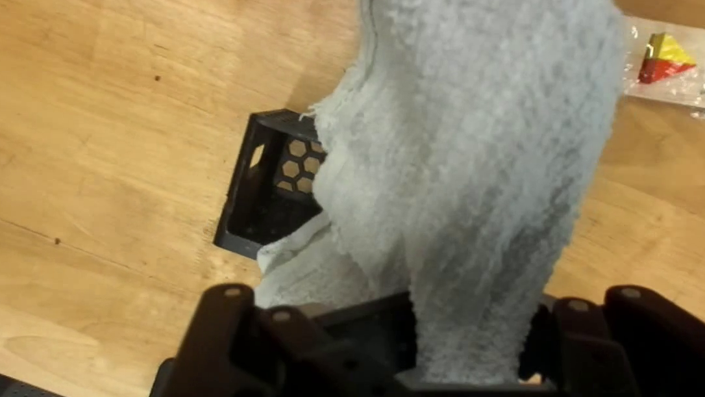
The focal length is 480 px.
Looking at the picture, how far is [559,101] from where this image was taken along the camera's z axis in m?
0.110

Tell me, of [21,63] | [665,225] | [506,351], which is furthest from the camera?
[665,225]

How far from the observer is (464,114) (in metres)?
0.115

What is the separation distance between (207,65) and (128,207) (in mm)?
138

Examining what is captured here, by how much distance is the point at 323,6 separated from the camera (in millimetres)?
370

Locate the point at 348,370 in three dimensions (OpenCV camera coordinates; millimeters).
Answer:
(-1, 33, 91)

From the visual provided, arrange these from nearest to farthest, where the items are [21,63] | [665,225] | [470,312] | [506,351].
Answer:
[506,351], [470,312], [21,63], [665,225]

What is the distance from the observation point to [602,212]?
1.331 feet

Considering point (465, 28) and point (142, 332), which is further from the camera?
point (142, 332)

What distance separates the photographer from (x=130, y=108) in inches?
15.13

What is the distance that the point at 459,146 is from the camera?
116mm

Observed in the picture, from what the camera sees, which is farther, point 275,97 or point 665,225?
point 665,225

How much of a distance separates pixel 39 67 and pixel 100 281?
18.4 centimetres

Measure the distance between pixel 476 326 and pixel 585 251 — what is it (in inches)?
13.24

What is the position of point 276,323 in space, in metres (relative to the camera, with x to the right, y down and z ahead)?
(-0.018, 0.029, 0.110)

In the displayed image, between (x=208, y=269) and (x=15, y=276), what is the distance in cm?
17.5

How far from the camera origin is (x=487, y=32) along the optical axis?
0.364 ft

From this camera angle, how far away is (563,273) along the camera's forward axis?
417 mm

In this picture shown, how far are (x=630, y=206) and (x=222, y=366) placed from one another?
1.333 feet

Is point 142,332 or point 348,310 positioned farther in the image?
point 142,332

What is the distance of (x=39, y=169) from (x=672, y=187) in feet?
1.731

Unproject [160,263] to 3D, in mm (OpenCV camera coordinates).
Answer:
(-169, 57, 412)

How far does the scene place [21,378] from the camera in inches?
17.13
